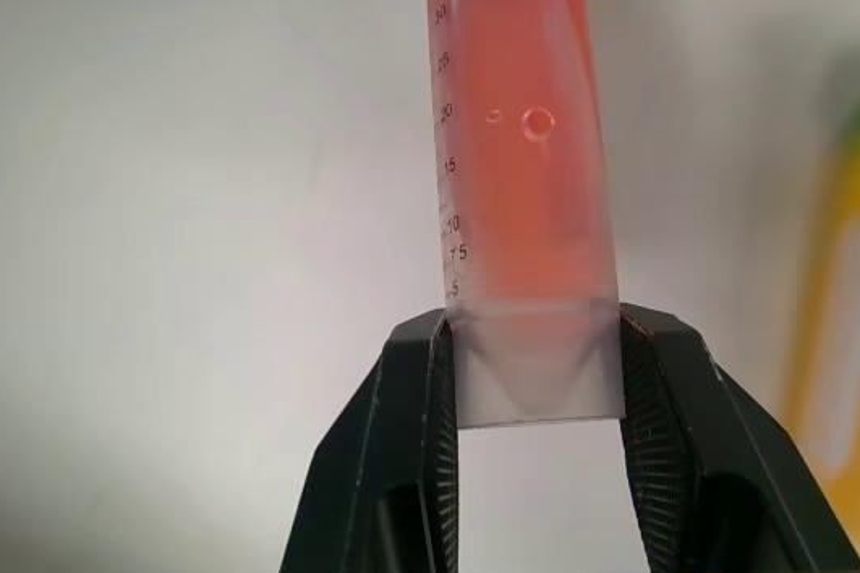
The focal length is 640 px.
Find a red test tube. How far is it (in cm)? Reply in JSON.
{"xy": [522, 152], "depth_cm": 9.7}
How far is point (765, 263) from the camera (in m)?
0.168
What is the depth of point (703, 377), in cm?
7.5
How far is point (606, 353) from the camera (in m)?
0.095
